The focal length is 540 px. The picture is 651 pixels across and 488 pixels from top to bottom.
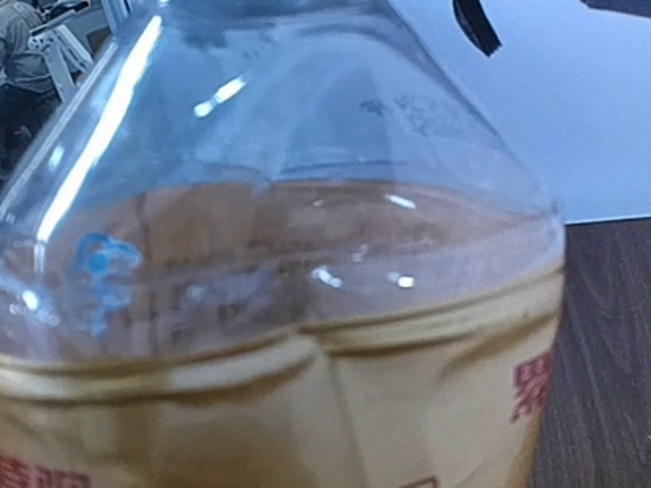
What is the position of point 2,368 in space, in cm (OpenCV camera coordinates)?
(-3.2, 1.3, 4.6)

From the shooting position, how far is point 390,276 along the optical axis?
5.4 cm

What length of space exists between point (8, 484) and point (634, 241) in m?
0.685

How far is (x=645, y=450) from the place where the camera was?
0.375m

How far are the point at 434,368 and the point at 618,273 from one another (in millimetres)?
598

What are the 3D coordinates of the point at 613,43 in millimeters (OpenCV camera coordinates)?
(351, -232, 552)

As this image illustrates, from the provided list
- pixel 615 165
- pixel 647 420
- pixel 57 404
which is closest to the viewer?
pixel 57 404

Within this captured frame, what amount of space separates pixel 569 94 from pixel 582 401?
0.367 meters

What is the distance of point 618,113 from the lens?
597 millimetres

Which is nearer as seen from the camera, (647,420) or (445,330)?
(445,330)

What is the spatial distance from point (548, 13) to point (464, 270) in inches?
24.19

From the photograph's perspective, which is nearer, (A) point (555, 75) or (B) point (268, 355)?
(B) point (268, 355)

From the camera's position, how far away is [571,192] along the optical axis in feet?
2.187

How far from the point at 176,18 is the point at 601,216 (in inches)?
28.96

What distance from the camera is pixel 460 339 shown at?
0.055 metres

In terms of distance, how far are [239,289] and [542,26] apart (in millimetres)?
629

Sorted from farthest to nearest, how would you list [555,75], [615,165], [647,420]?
1. [615,165]
2. [555,75]
3. [647,420]

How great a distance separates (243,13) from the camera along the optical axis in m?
0.057

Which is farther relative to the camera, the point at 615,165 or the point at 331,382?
the point at 615,165

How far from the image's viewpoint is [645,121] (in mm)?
593

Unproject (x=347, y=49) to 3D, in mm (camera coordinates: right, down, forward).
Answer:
(3, -22, 58)

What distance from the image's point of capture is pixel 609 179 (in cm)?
64.7

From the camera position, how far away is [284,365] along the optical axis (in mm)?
51
